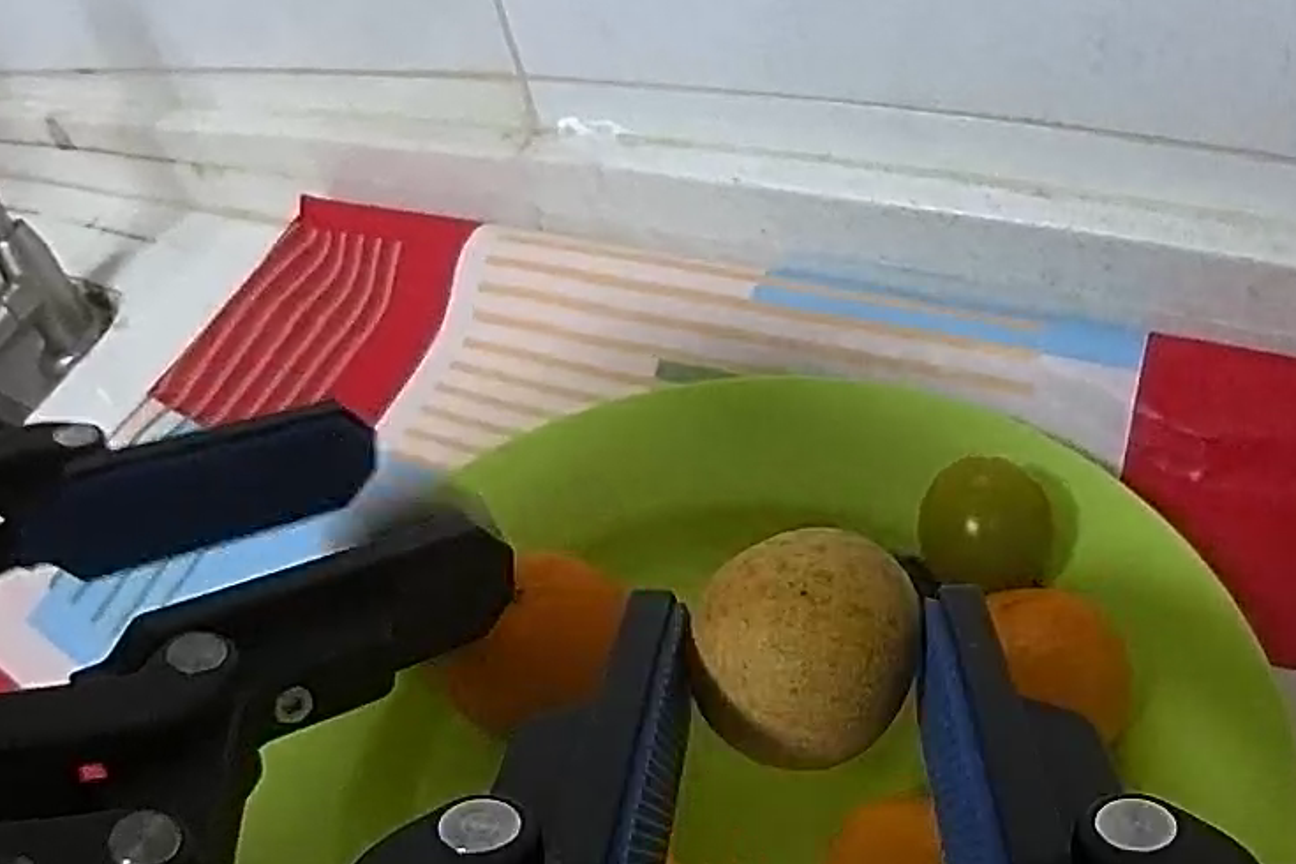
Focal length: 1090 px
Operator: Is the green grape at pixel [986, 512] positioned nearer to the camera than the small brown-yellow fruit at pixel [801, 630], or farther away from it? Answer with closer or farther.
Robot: Farther
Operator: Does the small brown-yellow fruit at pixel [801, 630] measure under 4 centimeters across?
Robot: Yes
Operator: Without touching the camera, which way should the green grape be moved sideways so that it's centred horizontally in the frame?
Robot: Left
